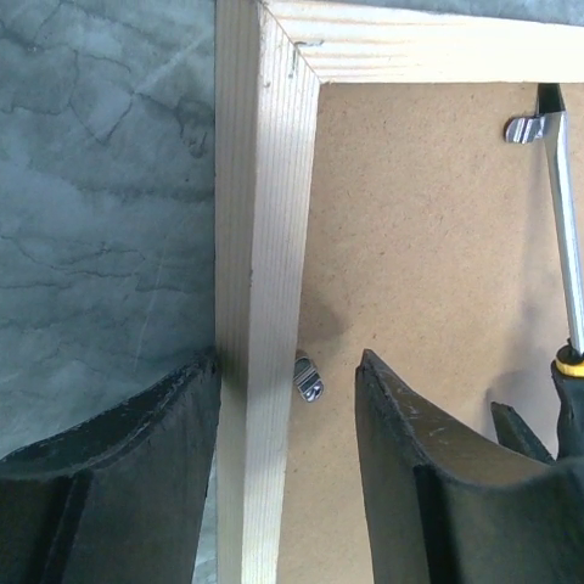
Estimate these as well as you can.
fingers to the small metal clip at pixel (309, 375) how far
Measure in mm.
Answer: The gap is 18 millimetres.
